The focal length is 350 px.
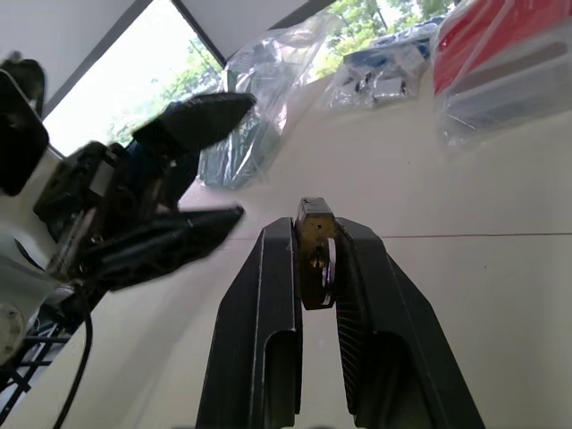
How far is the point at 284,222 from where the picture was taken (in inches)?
3.71

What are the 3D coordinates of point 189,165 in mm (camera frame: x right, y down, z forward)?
(-51, -27, 195)

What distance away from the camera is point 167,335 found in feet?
1.340

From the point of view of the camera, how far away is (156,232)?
14.8 cm

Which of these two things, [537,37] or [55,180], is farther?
[537,37]

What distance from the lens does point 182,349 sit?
0.372 m

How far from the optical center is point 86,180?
155 millimetres

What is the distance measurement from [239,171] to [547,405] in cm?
44.1

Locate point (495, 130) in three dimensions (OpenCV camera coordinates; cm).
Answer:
(17.2, -6.7, 28.2)

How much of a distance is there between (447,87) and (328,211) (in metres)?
0.268

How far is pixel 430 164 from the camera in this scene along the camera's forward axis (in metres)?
0.308

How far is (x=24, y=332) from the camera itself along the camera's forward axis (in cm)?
19.7

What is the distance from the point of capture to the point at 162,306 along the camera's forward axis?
0.466 metres

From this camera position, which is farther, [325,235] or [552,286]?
[552,286]

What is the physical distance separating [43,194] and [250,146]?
398 mm

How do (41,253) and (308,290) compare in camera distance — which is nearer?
(308,290)

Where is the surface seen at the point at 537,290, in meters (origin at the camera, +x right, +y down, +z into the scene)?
(0.139, 0.041, 0.189)

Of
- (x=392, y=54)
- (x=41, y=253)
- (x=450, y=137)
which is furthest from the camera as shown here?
(x=392, y=54)

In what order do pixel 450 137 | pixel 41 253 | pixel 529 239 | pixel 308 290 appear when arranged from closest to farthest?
pixel 308 290 < pixel 41 253 < pixel 529 239 < pixel 450 137

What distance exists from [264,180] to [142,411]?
316 mm

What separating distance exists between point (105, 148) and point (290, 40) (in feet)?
1.476

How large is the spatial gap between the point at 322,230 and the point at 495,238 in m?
0.189

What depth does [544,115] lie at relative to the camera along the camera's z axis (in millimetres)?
258
